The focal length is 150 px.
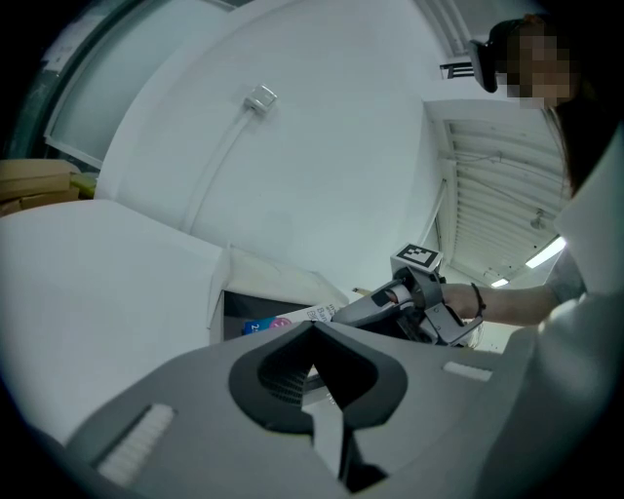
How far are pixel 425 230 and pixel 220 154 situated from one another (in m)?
2.069

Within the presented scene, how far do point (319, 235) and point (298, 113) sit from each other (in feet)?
1.780

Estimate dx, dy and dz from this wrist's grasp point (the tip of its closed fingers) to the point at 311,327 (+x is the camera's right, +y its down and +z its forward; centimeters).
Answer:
(-0.7, 0.1, -1.5)

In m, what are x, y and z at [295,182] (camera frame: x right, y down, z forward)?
(-0.060, -0.269, 0.565)

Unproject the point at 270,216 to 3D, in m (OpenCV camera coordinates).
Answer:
(-0.159, -0.128, 0.566)

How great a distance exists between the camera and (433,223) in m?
2.203

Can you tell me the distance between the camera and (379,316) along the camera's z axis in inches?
6.66

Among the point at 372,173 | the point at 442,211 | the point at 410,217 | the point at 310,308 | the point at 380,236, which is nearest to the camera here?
the point at 310,308

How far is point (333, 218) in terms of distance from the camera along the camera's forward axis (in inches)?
28.84

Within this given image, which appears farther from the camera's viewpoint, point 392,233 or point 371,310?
point 392,233

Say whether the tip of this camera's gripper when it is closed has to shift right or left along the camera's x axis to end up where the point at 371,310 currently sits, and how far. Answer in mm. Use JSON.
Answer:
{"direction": "right", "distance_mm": 70}

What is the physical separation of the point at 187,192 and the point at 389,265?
1.513 m

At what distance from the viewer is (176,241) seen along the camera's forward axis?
0.327 m

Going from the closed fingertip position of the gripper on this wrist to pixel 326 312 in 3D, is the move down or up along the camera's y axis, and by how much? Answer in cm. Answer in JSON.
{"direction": "down", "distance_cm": 3.9}

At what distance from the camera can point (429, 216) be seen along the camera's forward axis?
1544 mm

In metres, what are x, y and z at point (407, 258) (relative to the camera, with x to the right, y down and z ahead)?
(0.140, 0.014, 0.192)

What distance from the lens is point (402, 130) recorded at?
2.479 ft

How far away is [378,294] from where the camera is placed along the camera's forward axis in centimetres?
18.2

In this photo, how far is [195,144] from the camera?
1.106 ft

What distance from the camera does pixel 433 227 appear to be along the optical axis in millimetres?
2290

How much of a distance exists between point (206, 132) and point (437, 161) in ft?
6.837

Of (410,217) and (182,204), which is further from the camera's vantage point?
(410,217)

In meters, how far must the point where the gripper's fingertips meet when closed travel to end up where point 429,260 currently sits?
0.178

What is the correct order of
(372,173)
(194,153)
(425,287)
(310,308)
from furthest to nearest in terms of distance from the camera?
(372,173), (194,153), (310,308), (425,287)

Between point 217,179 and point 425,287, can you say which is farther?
point 217,179

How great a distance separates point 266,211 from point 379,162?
28.20 inches

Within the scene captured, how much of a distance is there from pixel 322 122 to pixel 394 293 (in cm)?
68.7
